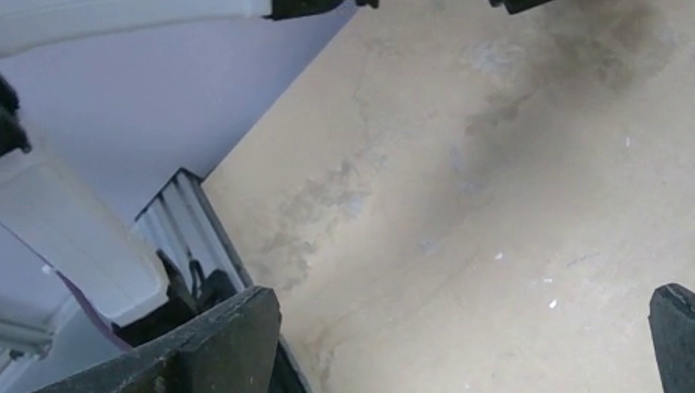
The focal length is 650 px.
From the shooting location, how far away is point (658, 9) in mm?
568

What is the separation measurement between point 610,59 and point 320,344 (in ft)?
1.302

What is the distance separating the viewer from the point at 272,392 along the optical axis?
0.670 m

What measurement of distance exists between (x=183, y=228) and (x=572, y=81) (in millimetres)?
524

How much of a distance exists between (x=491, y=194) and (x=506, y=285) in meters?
0.094

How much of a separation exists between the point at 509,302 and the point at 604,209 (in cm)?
11.4

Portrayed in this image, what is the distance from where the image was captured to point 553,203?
1.829 ft

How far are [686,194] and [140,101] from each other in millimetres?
643

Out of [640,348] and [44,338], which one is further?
[44,338]

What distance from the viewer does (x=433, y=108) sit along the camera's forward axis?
696 millimetres

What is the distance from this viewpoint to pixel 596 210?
52.8cm

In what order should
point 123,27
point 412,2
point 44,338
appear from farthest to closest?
1. point 44,338
2. point 412,2
3. point 123,27

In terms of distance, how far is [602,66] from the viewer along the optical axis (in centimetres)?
58.2

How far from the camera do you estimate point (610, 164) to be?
53.7cm

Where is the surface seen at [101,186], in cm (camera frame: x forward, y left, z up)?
(89.8, 30.8, 1.1)

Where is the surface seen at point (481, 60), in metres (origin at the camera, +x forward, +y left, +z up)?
(0.681, -0.142, 0.144)

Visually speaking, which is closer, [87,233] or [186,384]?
[186,384]

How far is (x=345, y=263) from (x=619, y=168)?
0.296m

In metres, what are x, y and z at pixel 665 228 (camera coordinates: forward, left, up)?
(0.482, -0.253, -0.025)

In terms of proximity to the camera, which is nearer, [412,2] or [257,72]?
[412,2]

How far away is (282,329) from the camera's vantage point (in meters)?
0.705

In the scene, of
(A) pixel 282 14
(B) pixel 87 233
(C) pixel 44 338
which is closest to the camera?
(A) pixel 282 14

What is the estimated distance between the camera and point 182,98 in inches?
34.36
